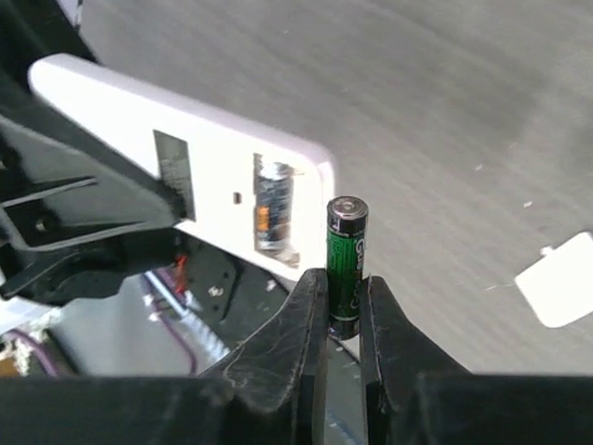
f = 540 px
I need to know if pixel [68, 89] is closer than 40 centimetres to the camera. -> Yes.
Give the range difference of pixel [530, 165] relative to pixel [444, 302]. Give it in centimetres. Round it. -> -6
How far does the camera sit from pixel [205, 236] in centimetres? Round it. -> 22
